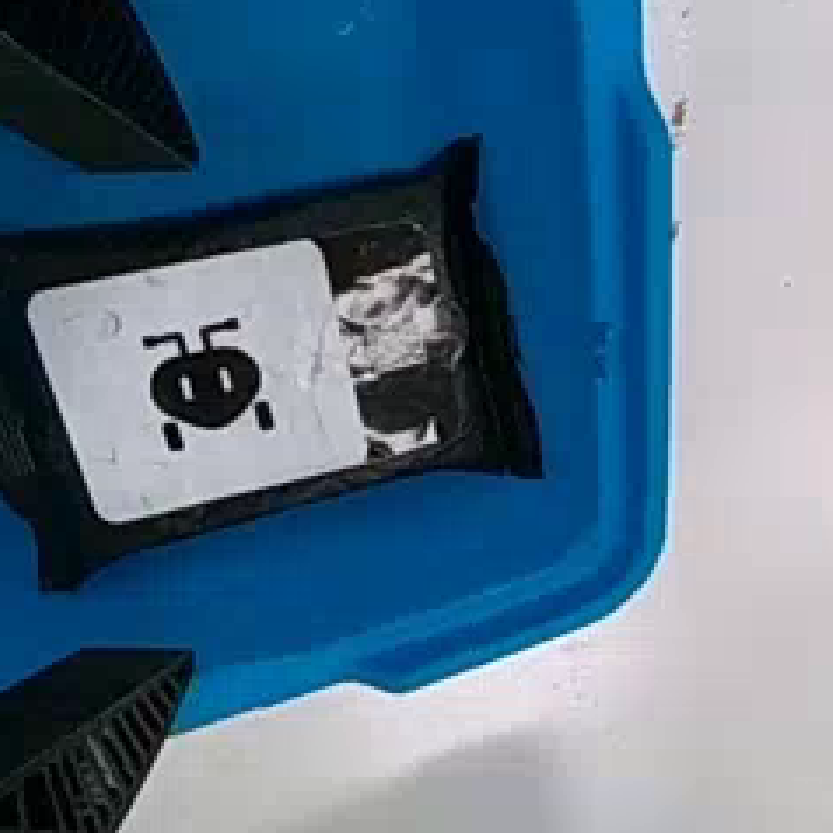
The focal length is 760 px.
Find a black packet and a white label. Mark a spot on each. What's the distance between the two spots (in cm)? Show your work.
Black packet: pixel (236, 362), depth ≈ 18.8 cm
White label: pixel (190, 351), depth ≈ 18.4 cm
Difference in the image plane ≈ 1.0 cm
Depth difference = 18.8 - 18.4 = 0.4 cm
Straight-line distance = √(difference in the image plane² + depth difference²) = √(1.0² + 0.4²) = 1.1 cm
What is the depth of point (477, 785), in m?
0.32
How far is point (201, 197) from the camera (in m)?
0.19
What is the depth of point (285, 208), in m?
0.19
